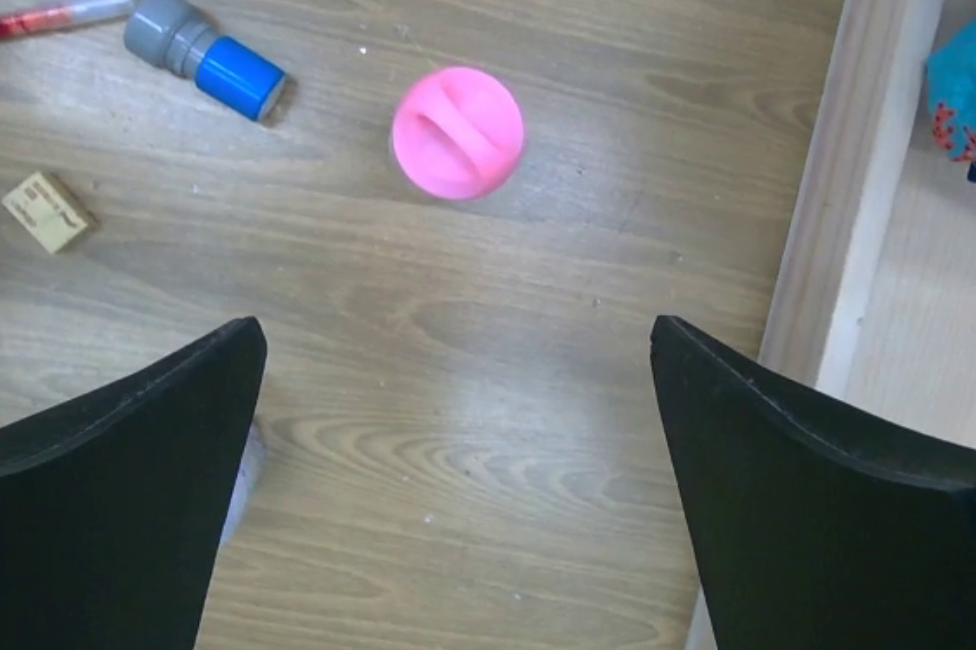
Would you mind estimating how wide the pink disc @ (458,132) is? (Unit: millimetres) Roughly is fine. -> 42 mm
